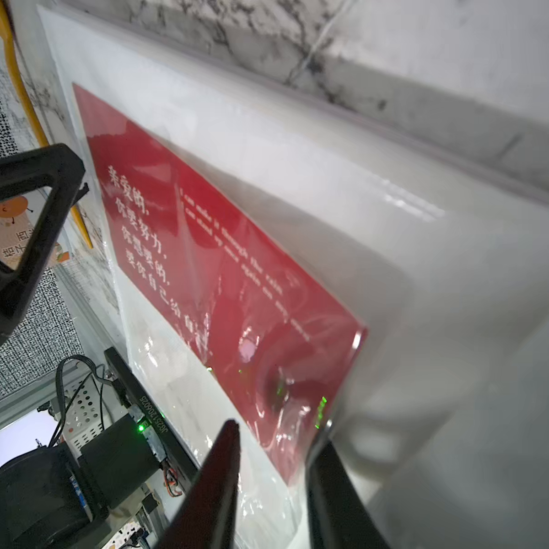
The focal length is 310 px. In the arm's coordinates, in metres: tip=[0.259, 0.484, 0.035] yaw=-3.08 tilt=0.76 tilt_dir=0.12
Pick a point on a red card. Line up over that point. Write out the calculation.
Red card: at (266, 328)
Going straight down, the gripper lands at: (293, 421)
Offset right in the picture ≈ -0.012 m
Offset up in the picture ≈ 0.029 m
Picture right, in the arm's axes = (cos(yaw), sin(yaw)) = (cos(-3.08), sin(-3.08)) = (-0.998, -0.062)
Picture up, in the arm's axes = (-sin(yaw), cos(yaw)) = (0.062, -0.998)
Move = offset right × picture right + offset up × picture up = -0.012 × (-0.998, -0.062) + 0.029 × (0.062, -0.998) = (0.014, -0.028) m
New position = tip + move = (0.259, 0.484) + (0.014, -0.028) = (0.273, 0.456) m
Length of the move = √(0.014² + (-0.028)²) = 0.031 m
Lined up before the move (within 0.02 m)? 0.031 ≥ 0.02, so no
